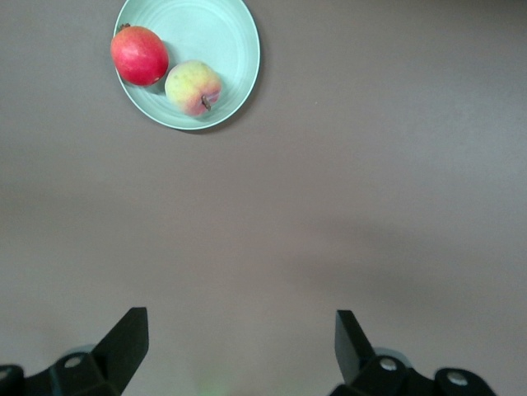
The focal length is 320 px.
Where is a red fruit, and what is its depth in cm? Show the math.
Position in the image: (140, 54)
Edges: (119, 74), (157, 36)
Apparent size = √((157 − 119)² + (74 − 36)²) = 54 px
Real size ≈ 7.8 cm
Depth = focal length × real size / apparent size = 320 × 7.8 / 54 = 46.2 cm
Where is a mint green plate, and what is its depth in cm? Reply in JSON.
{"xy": [215, 32], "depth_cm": 49.8}
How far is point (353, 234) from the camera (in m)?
0.56
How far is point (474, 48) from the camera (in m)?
0.49
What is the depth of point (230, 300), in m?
0.59
